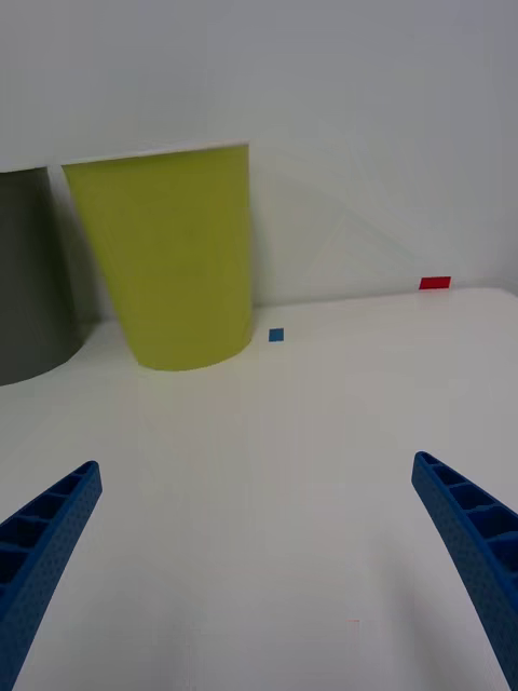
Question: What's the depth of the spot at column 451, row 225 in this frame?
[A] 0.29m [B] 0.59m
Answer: [B]

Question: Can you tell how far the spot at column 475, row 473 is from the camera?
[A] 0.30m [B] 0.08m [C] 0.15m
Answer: [A]

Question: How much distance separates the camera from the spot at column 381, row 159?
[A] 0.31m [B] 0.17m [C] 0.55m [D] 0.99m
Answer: [C]

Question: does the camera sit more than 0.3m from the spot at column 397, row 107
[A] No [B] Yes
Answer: [B]

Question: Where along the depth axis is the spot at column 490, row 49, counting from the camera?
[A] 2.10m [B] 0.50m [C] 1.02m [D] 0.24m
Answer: [B]

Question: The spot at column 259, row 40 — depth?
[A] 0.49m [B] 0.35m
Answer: [A]

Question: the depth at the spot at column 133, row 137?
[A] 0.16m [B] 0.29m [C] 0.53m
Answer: [C]

